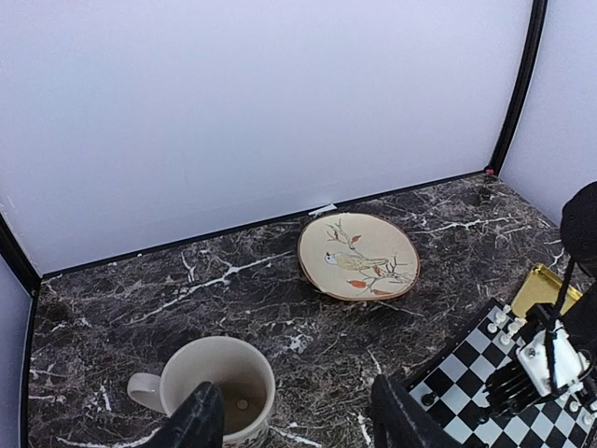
Which object has the greater depth, the spot at [402, 62] or the spot at [492, 321]?
spot at [402, 62]
Which object has the greater depth, the spot at [400, 352] or the spot at [304, 289]?
spot at [304, 289]
Which object has the greater depth, the spot at [290, 161] or the spot at [452, 195]?
spot at [452, 195]
Tell me the distance from the camera to the spot at [503, 33]. Answer in centimetres.
54.4
Compute the norm of the vector from the spot at [503, 33] to the spot at [402, 62]. Answer in centimetres.
33.3
what's the real distance the spot at [400, 352] to the spot at [492, 321]
Answer in centimetres.
15.6
